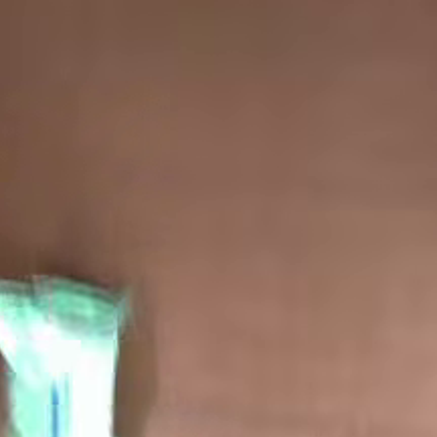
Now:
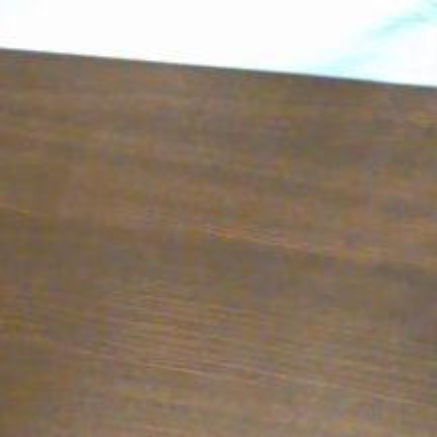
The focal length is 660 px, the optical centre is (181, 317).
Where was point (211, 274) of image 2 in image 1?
[195, 20]
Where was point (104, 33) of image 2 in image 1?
out of view
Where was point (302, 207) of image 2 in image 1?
out of view
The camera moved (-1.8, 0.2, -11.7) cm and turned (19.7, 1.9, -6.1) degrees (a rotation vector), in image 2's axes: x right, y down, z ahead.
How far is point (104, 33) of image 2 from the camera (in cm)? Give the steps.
Same point in image 1: out of view, so can't triangulate
Depth by eye ≈ 53.1 cm
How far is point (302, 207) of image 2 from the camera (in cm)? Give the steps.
Same point in image 1: out of view, so can't triangulate
Depth by eye ≈ 50.4 cm
